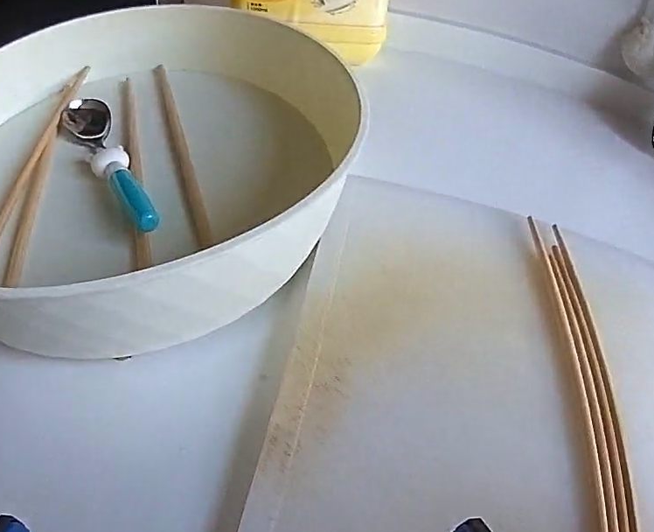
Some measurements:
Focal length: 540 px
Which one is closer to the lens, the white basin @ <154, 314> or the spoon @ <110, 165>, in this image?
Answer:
white basin
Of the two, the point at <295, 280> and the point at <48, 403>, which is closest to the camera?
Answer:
point at <48, 403>
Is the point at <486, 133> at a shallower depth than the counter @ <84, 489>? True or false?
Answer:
False.
